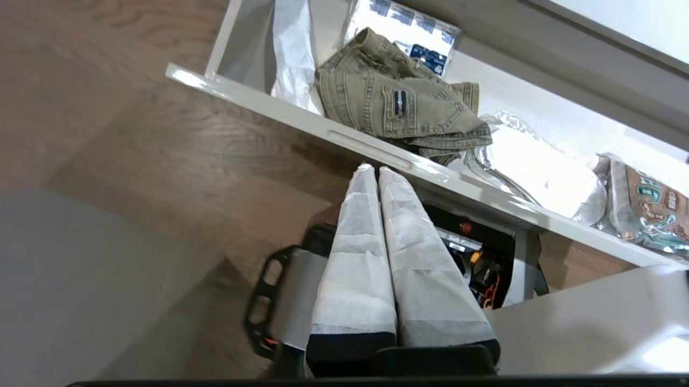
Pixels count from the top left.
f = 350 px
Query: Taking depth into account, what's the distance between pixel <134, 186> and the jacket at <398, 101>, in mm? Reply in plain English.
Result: The jacket at <398, 101> lies at a distance from pixel <134, 186> of about 885 mm.
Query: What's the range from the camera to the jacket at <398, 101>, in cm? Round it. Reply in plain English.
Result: The jacket at <398, 101> has a depth from the camera of 54 cm.
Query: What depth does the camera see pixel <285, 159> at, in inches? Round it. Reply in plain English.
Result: Pixel <285, 159> is at a depth of 42 in.
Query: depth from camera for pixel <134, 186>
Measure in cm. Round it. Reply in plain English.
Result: In camera coordinates, pixel <134, 186> has a depth of 105 cm.
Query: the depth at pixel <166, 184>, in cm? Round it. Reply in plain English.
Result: Looking through the camera, pixel <166, 184> is about 106 cm away.
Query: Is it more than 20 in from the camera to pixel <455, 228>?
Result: Yes
